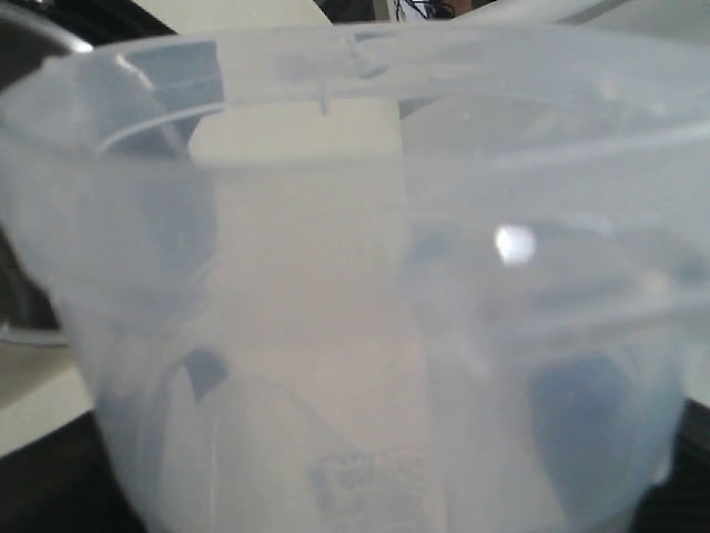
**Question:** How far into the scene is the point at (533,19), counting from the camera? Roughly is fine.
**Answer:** Roughly 57 centimeters

